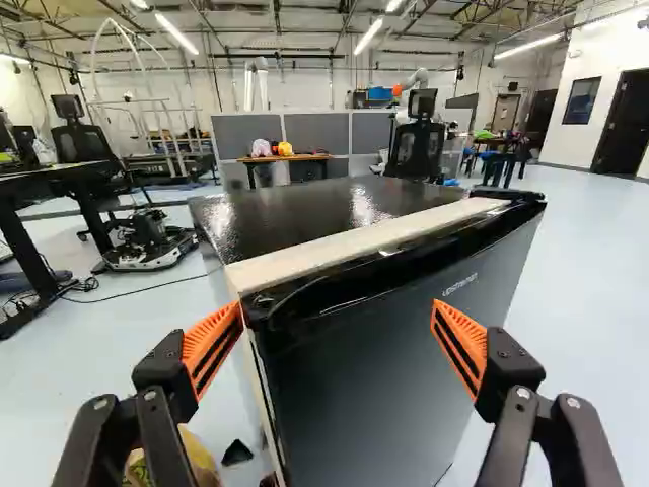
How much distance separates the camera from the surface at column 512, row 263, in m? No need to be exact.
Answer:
0.35 m
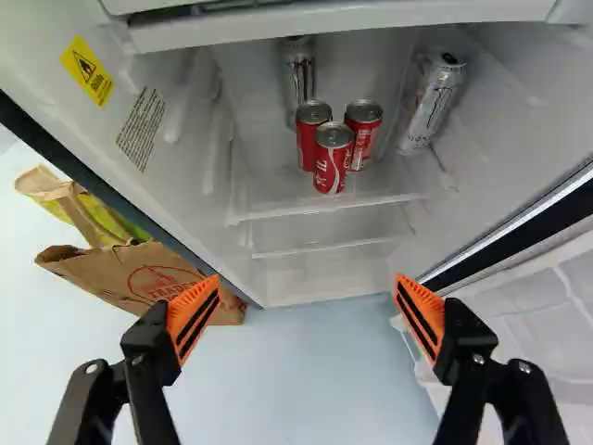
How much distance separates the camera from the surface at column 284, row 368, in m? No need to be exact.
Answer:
0.59 m
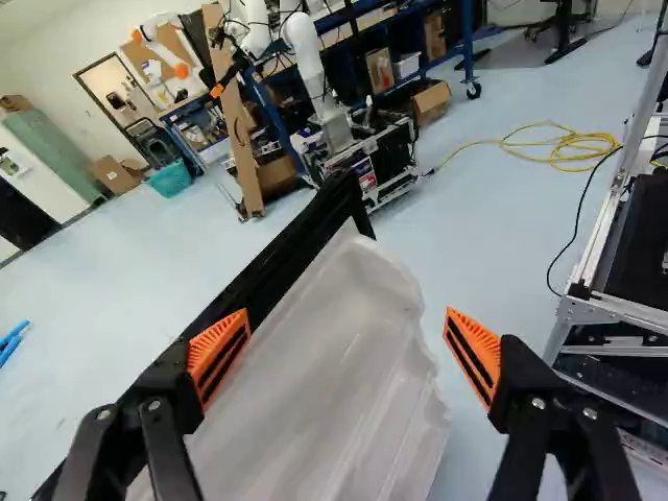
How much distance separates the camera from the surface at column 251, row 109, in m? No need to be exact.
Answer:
2.30 m
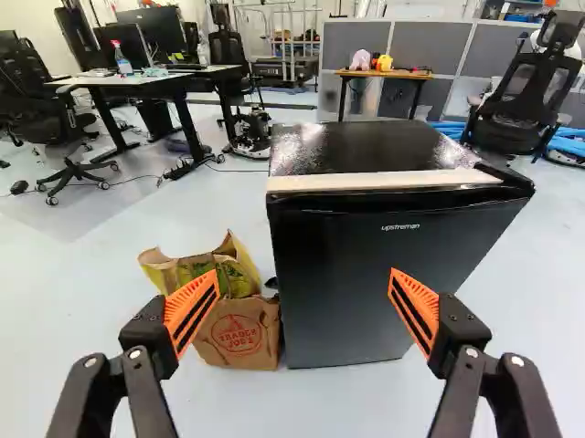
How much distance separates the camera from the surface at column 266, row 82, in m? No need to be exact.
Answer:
4.73 m
